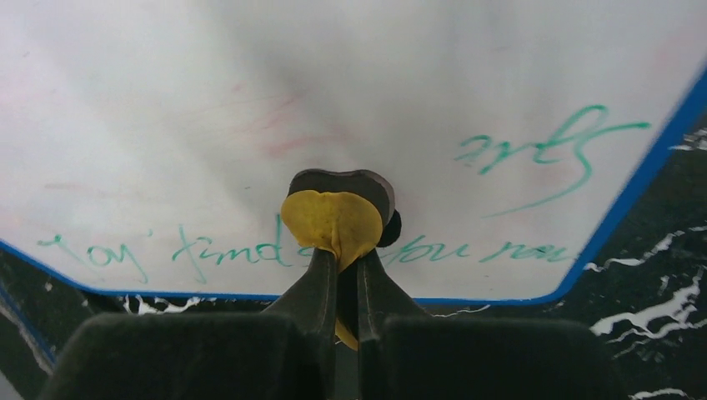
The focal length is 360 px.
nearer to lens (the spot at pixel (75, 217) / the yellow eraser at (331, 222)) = yellow eraser at (331, 222)
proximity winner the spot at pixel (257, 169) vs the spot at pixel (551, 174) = spot at pixel (551, 174)
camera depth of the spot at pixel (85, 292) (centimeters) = 25.8
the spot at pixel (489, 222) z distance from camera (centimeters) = 19.1
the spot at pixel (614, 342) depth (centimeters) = 19.9
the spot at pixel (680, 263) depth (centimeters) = 18.0
